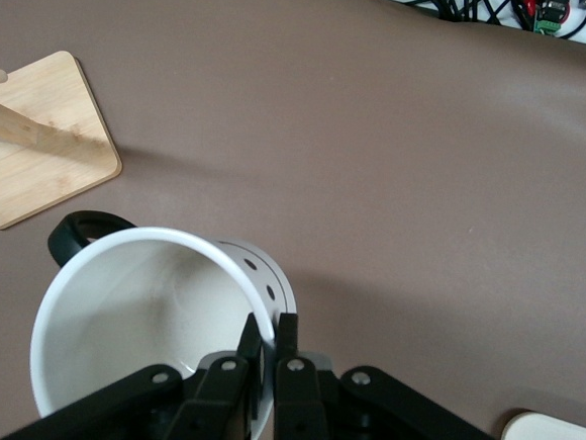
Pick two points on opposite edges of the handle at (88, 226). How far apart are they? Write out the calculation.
True size ≈ 3.4 cm
Edge pixels: (49, 249), (112, 214)
Size in pixels = √((112 − 49)² + (249 − 214)²) = 72 px
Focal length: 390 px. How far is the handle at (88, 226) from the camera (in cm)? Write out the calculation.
Distance from the camera = focal length × true size ÷ size in pixels = 390 × 3.4 ÷ 72 = 18.4 cm
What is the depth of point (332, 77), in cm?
45.3
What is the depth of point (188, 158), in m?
0.44
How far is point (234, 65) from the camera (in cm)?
45.5
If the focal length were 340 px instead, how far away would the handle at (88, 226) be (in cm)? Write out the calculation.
Distance from the camera = focal length × true size ÷ size in pixels = 340 × 3.4 ÷ 72 = 16.1 cm
